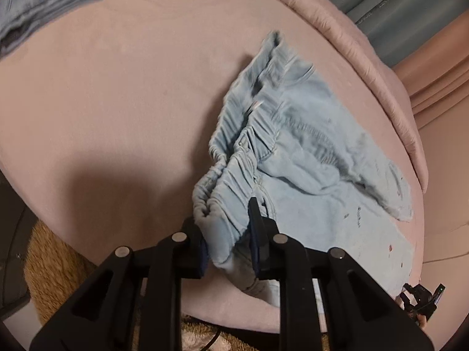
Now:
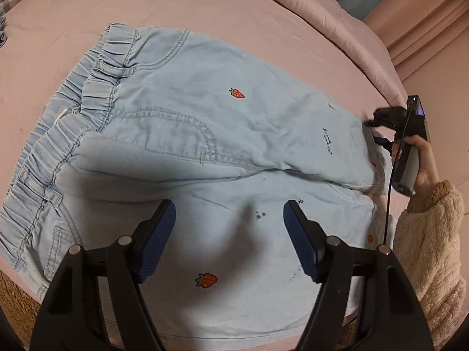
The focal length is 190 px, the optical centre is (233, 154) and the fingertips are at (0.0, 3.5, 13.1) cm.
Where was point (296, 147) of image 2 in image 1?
[366, 167]
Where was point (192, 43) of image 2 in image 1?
[312, 78]
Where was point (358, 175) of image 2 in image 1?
[389, 196]
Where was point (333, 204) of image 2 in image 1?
[375, 215]
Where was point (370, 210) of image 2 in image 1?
[391, 224]
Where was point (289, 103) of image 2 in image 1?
[356, 138]
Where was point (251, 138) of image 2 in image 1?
[347, 157]
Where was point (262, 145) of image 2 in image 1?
[351, 162]
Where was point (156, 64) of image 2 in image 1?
[290, 86]
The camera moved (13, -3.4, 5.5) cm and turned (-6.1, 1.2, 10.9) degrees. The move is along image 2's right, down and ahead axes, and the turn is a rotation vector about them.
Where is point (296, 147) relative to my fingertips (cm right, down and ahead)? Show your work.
Match in image 1: (366, 167)
Lens distortion: too large to triangulate
Depth by eye ≈ 19.5 cm
Right of the camera ≈ 6.7 cm
Down from the camera ≈ -0.8 cm
Offset = (right, down, depth) - fingertips = (6.7, -0.8, 19.5) - (0.0, 3.5, 13.1) = (6.7, -4.3, 6.4) cm
Would closing now pinch that exact spot? no
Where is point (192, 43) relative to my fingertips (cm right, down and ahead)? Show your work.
Match in image 1: (312, 78)
Lens distortion: too large to triangulate
Depth by eye ≈ 20.8 cm
Right of the camera ≈ -5.2 cm
Down from the camera ≈ -14.3 cm
Offset = (right, down, depth) - fingertips = (-5.2, -14.3, 20.8) - (0.0, 3.5, 13.1) = (-5.2, -17.8, 7.7) cm
Would closing now pinch that exact spot? no
